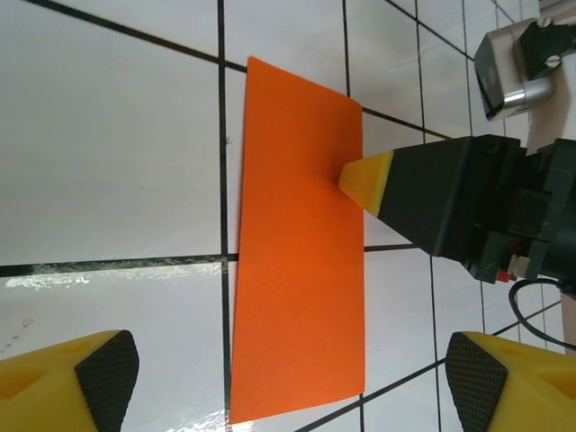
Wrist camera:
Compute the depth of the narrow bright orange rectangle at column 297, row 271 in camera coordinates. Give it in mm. 205 millimetres
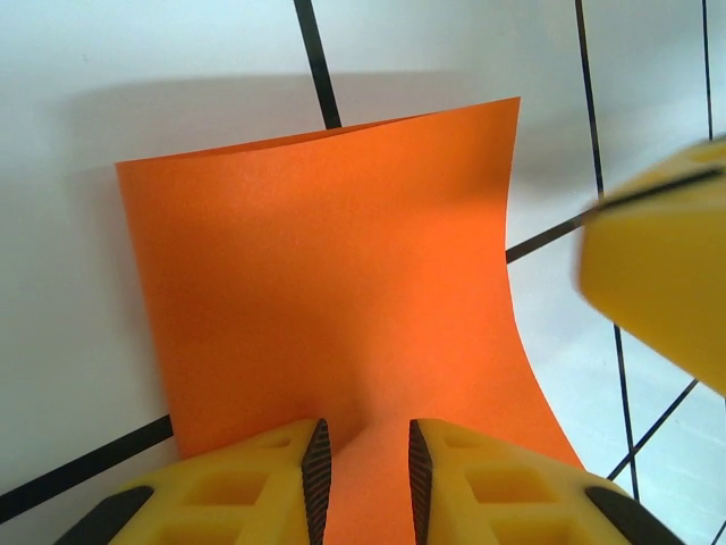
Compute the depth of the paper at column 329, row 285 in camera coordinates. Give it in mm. 89 millimetres
